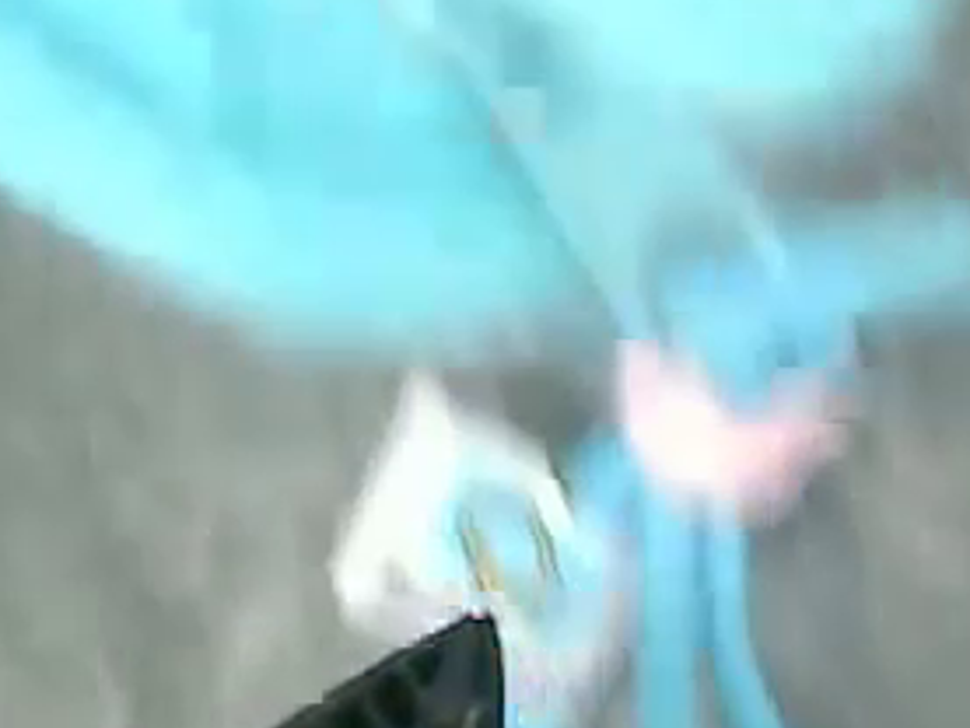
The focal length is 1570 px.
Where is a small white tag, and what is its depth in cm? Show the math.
Position in the image: (467, 526)
Opposite edges: (366, 488), (622, 624)
Size in the image = √((622 − 366)² + (624 − 488)²) = 290 px
True size ≈ 3.3 cm
Depth = focal length × true size / size in the image = 1570 × 3.3 / 290 = 17.9 cm
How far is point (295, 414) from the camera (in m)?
0.174
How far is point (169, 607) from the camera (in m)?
0.173
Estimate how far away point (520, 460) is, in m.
0.177
